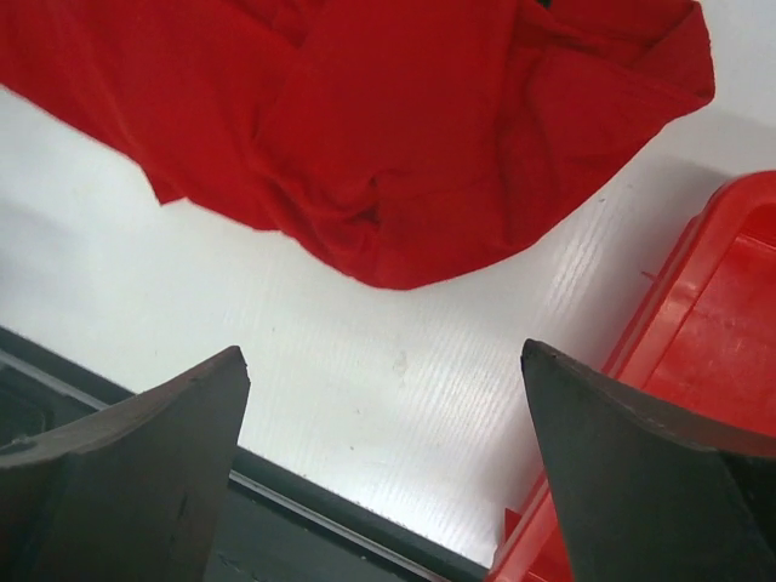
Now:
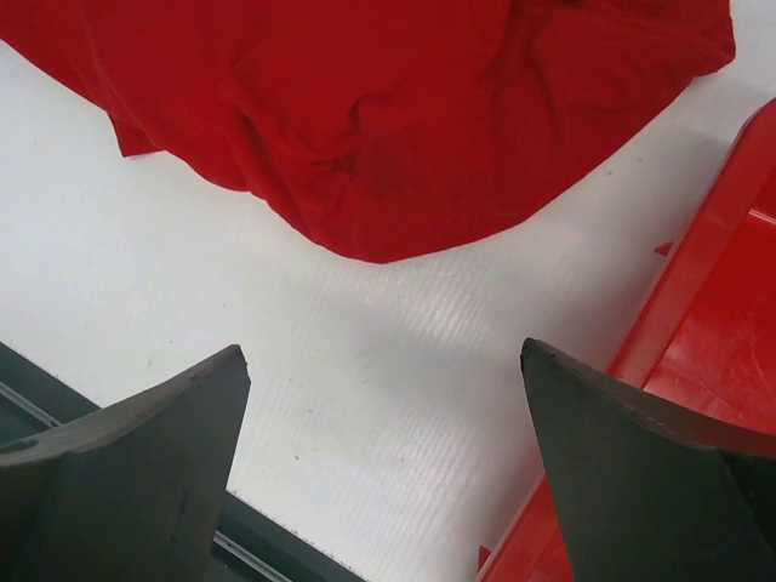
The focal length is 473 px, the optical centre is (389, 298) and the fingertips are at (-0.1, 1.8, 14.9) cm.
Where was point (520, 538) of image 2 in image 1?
[542, 515]
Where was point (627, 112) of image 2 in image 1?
[615, 153]
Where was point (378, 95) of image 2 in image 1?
[395, 169]
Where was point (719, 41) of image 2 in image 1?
[696, 87]
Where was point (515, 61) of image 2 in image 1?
[513, 106]
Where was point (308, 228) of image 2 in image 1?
[338, 265]
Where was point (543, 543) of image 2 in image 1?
[554, 525]
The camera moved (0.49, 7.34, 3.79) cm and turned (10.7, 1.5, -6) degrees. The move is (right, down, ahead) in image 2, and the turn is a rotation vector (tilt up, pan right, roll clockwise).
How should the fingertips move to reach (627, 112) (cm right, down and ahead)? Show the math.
Match in image 1: (615, 153)
Lens distortion: small
With the camera's turn undone = (615, 153) rotated by (-10.7, -1.5, 6) degrees = (601, 269)
Shift in y = 269 - 112 = 157 px
Pixels from centre = 269 - 298 = -29 px
Depth = (focal length * move down - pixels from centre * move ahead) / shift = (473 * 7.34 - (-29) * 3.79) / 157 = (3471.82 - (-109.91)) / 157 = 3581.73 / 157 = 22.8 cm
Right of the camera ≈ 11.6 cm
Down from the camera ≈ -9.1 cm
From the fingertips = (right, down, depth) - fingertips = (11.6, -9.1, 22.8) - (-0.1, 1.8, 14.9) = (11.7, -10.9, 7.9) cm
Between the fingers? no
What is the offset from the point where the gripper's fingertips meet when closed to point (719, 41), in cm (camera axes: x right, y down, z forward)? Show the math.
Match in image 1: (696, 87)
Lens distortion: small
With the camera's turn undone = (696, 87) rotated by (-10.7, -1.5, 6) degrees = (677, 218)
Shift in y = 218 - 41 = 177 px
Pixels from centre = 218 - 298 = -80 px
Depth = (focal length * move down - pixels from centre * move ahead) / shift = (473 * 7.34 - (-80) * 3.79) / 177 = (3471.82 - (-303.2)) / 177 = 3775.02 / 177 = 21.3 cm
Right of the camera ≈ 15.1 cm
Down from the camera ≈ -11.7 cm
From the fingertips = (right, down, depth) - fingertips = (15.1, -11.7, 21.3) - (-0.1, 1.8, 14.9) = (15.2, -13.5, 6.4) cm
Between the fingers? no
